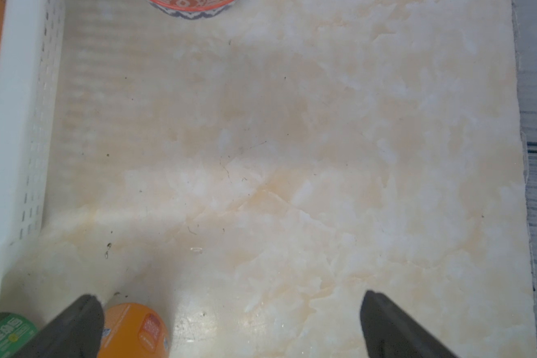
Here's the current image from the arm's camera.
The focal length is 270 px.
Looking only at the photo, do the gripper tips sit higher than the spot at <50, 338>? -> Yes
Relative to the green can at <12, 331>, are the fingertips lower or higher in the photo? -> Higher
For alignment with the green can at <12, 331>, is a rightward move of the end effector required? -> No
